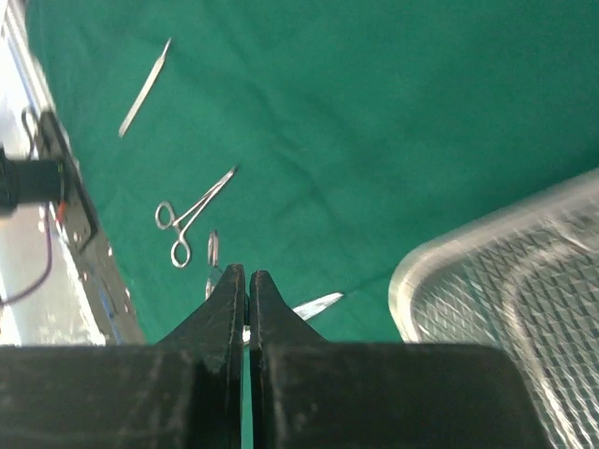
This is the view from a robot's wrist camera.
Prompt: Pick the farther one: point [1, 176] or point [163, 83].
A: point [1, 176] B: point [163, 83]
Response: A

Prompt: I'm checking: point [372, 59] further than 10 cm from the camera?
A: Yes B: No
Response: A

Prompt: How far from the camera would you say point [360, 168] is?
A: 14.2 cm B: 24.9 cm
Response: B

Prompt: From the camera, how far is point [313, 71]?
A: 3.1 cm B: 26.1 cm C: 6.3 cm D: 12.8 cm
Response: B

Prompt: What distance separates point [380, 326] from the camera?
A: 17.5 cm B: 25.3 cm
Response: B

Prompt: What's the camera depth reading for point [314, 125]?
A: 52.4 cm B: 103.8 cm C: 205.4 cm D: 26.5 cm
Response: D

